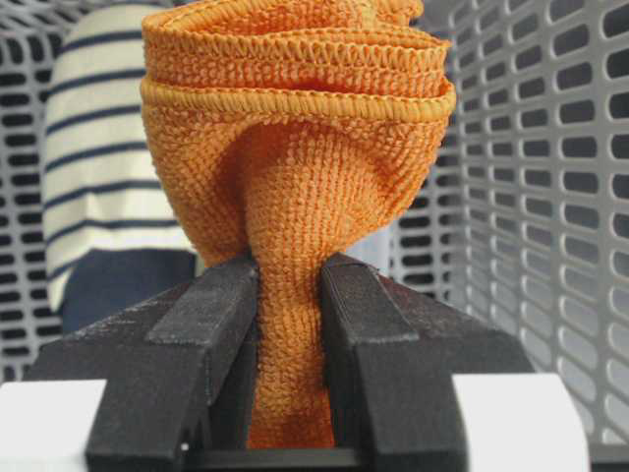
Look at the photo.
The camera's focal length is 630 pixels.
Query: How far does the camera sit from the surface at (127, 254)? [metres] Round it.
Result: 0.30 metres.
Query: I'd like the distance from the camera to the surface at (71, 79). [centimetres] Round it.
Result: 31 centimetres.
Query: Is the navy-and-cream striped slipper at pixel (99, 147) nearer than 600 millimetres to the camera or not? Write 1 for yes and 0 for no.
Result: 1
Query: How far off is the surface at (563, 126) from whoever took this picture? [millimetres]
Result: 287 millimetres.
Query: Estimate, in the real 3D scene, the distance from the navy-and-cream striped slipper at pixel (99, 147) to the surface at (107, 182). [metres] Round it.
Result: 0.02 metres.
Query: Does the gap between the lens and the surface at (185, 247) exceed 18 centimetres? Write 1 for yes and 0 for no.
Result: 1
